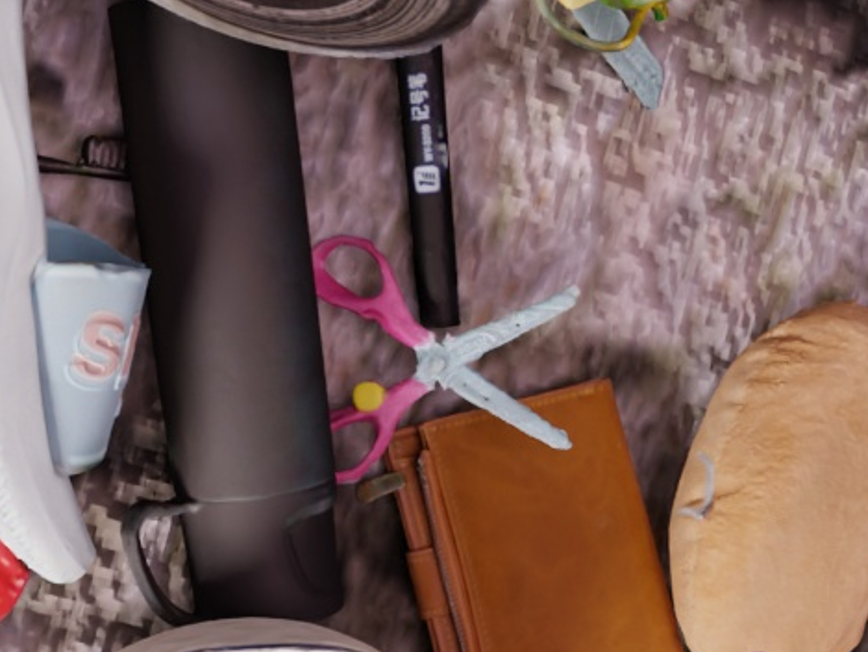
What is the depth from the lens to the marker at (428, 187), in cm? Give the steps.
Edges: (417, 54), (437, 329)
Real size across the view ≈ 11.4 cm
Size in pixels = √((437 - 417)² + (329 - 54)²) = 276 px
Focal length ≈ 1700 px
Depth = focal length × real size / size in pixels = 1700 × 11.4 / 276 = 70.2 cm
